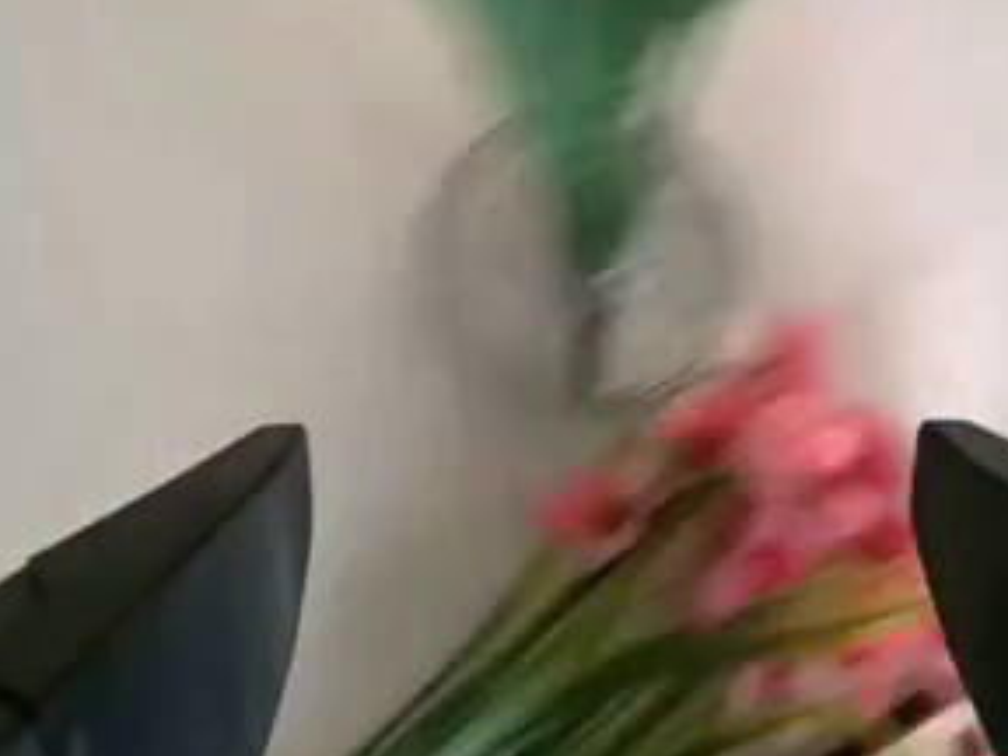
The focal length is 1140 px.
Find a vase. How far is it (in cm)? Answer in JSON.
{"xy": [575, 341], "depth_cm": 29.9}
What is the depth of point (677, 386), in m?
0.30
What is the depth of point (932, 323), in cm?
30.0
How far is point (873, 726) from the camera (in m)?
0.26
